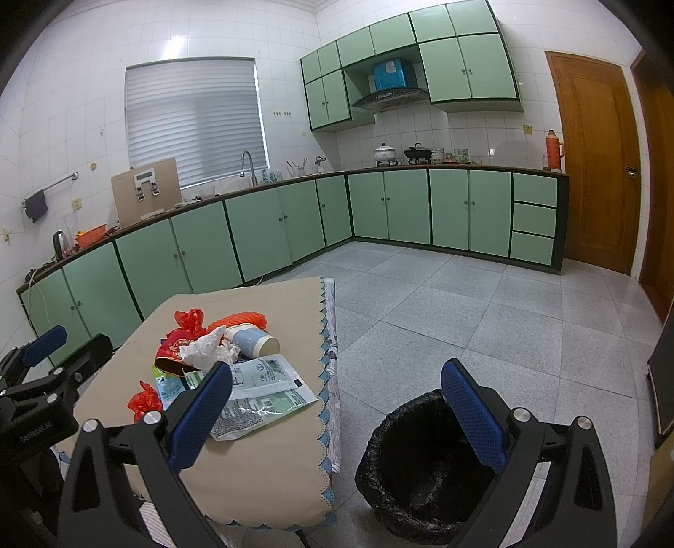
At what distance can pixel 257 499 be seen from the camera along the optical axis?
199 millimetres

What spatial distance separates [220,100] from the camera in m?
1.886

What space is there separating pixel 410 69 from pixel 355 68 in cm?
60.4

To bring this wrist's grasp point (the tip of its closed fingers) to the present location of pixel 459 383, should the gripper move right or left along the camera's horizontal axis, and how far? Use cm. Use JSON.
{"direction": "right", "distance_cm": 4.8}

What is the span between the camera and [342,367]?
110.2 cm

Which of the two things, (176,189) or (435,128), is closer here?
(176,189)

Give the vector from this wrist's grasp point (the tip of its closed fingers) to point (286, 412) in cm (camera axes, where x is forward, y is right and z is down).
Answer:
(18.3, -6.9, 13.0)

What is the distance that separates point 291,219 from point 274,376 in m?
2.020

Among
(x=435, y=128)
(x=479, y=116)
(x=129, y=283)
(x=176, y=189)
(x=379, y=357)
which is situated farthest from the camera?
(x=435, y=128)

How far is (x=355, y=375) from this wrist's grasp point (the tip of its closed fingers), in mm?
981

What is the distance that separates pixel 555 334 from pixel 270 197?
2.223 meters

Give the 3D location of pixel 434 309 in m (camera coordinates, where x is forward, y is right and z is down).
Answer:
(1.411, 0.554, 0.128)

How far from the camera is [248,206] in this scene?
6.200ft

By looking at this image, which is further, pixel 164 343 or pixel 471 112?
pixel 471 112

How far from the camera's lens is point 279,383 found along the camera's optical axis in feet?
1.146

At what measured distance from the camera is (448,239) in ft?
6.933

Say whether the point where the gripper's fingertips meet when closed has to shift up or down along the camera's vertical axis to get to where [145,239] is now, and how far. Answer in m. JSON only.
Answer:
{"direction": "up", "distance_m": 0.357}

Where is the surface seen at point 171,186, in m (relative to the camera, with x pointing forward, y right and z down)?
(1.576, -1.275, -0.766)

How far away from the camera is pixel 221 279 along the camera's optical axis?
6.125 feet

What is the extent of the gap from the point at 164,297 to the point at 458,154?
8.413ft

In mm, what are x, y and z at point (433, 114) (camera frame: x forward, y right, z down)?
(2117, 996, -1799)

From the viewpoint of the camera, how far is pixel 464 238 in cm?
199.2

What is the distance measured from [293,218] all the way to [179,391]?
2062 mm

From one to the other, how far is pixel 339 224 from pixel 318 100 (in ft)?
5.170

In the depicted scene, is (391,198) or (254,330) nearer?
(254,330)

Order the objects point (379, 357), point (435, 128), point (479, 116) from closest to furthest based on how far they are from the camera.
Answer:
point (379, 357)
point (479, 116)
point (435, 128)

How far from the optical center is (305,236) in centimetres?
237.3
